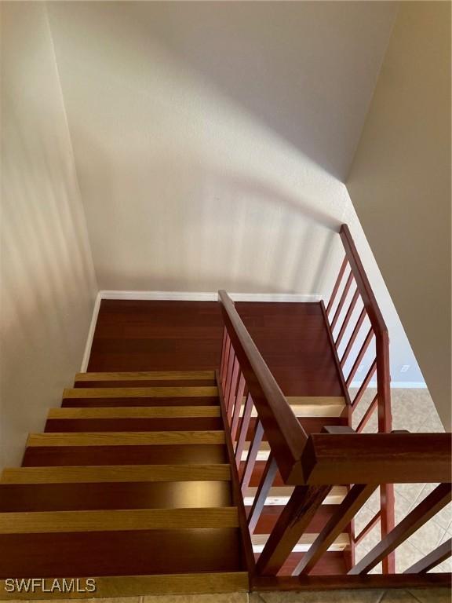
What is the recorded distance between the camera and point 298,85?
2422 millimetres

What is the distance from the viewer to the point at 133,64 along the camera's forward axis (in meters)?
2.29

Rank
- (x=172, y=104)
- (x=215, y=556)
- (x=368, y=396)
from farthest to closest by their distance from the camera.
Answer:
1. (x=368, y=396)
2. (x=172, y=104)
3. (x=215, y=556)

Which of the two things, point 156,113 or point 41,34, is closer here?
point 41,34

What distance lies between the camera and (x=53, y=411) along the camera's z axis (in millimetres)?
2355

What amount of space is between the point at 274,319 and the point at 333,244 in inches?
31.3

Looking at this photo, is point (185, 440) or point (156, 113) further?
point (156, 113)

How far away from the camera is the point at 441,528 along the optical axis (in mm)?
3635

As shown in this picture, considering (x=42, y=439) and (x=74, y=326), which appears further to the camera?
(x=74, y=326)

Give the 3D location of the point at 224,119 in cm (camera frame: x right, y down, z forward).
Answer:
(-1, -107, 254)

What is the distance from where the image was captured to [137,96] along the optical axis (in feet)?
7.95

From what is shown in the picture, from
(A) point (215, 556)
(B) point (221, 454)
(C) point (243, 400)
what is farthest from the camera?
(C) point (243, 400)

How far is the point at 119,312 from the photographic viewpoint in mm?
3611

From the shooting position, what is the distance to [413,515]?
3.27 feet

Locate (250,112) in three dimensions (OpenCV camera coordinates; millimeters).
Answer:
(144, -1103, 2523)

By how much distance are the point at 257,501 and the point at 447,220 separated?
1.39 meters

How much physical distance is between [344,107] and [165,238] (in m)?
1.49

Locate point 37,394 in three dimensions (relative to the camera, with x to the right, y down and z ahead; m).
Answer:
(-0.93, 0.46, 2.13)

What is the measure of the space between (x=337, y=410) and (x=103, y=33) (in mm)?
2774

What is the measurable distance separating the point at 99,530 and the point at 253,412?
1.66 m

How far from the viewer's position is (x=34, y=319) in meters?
2.01

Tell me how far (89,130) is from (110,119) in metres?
0.15

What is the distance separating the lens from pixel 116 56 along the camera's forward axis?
2.26 metres
